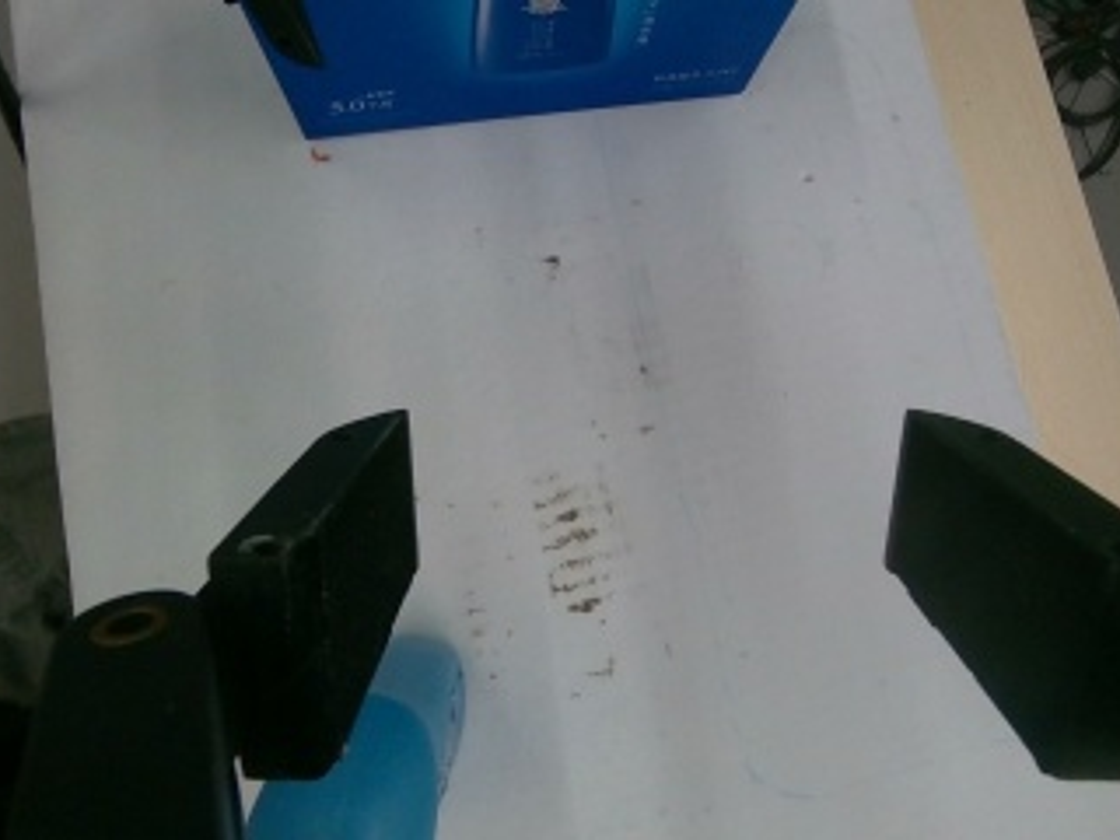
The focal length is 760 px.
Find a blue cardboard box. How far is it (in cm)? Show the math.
Pixel: (386, 64)
Edges: (274, 70), (754, 70)
Span in pixels = 754 - 274 = 480 px
Actual span: about 24.2 cm
Depth = focal length * actual span / span in pixels = 760 * 24.2 / 480 = 38.3 cm
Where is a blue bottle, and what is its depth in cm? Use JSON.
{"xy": [376, 799], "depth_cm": 20.4}
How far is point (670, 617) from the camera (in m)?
0.384
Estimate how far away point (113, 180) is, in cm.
39.2
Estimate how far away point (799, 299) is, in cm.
41.8
